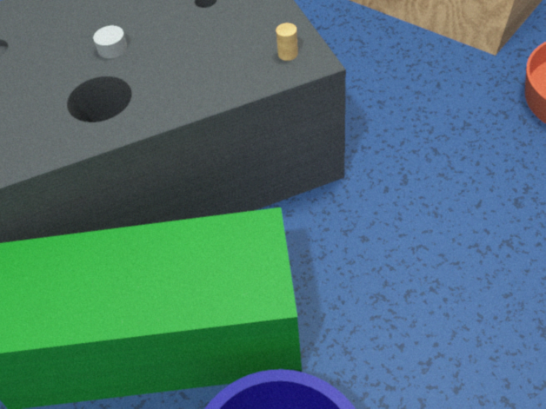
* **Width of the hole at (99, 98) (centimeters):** 2.6
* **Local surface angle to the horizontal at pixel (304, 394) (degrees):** 88
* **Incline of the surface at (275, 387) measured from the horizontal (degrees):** 89
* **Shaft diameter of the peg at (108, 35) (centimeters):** 1.3
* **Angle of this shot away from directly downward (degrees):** 38
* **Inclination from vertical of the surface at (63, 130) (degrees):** 90
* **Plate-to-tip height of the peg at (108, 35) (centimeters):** 0.7
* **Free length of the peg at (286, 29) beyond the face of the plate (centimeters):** 1.2
